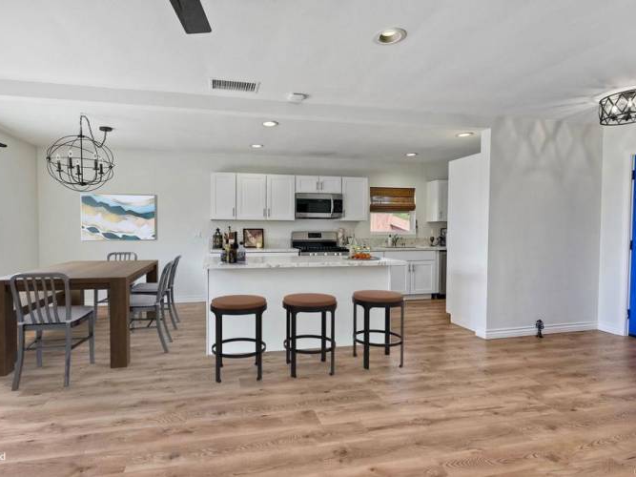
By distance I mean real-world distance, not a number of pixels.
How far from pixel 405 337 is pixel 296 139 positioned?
2829mm

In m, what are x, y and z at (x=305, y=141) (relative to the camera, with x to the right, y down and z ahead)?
(-0.18, -1.32, 5.09)

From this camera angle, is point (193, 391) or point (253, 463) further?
point (193, 391)

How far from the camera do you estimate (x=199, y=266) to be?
576 centimetres

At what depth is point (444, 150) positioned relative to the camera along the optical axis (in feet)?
18.7

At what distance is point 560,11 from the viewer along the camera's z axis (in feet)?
6.93

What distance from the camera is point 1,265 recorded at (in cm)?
428

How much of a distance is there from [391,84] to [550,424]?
2.65 meters

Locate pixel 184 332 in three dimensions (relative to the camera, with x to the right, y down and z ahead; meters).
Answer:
(-1.52, 1.06, 4.11)

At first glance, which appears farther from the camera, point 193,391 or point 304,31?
point 193,391

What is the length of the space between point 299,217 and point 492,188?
9.32ft

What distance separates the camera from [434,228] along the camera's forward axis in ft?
22.9

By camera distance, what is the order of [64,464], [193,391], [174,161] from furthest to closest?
[174,161], [193,391], [64,464]

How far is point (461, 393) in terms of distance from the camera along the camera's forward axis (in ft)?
9.17

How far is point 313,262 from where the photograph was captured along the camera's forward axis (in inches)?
136

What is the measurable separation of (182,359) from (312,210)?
3278 millimetres

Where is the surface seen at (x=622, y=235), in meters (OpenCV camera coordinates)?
(3.35, -0.04, 4.35)

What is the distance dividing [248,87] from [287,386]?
2430 mm

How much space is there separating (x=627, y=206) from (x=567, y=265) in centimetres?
86

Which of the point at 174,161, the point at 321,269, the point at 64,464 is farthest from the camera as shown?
the point at 174,161

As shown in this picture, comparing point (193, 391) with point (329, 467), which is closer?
point (329, 467)

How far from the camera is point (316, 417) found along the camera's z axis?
7.79 ft

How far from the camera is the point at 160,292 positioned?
3.66m
